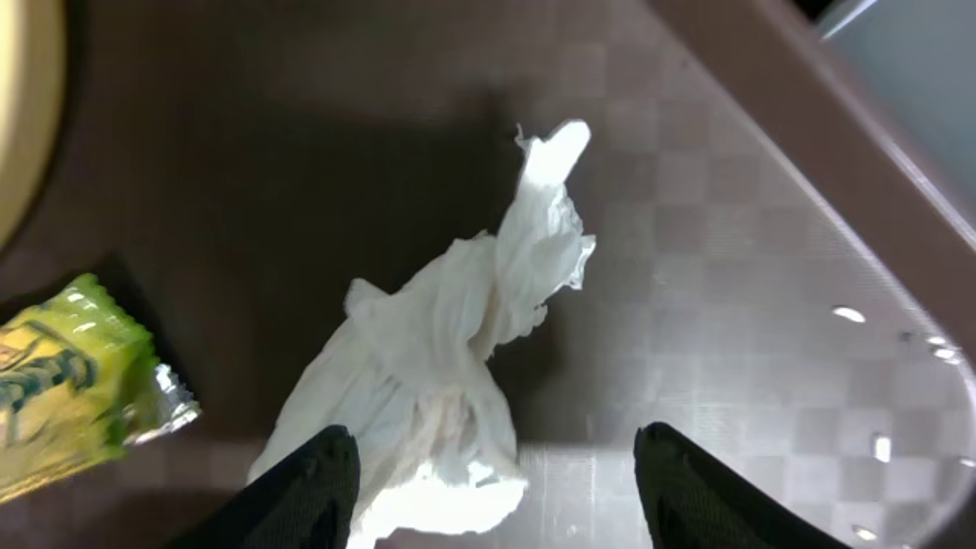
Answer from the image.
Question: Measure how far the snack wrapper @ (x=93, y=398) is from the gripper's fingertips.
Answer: 10.1 centimetres

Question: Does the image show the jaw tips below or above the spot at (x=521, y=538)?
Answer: above

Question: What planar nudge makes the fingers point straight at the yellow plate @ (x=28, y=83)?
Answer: 10.4 centimetres left, 6.2 centimetres up

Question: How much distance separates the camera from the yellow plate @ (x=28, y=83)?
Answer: 11.1 centimetres

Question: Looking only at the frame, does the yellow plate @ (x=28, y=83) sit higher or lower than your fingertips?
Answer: higher

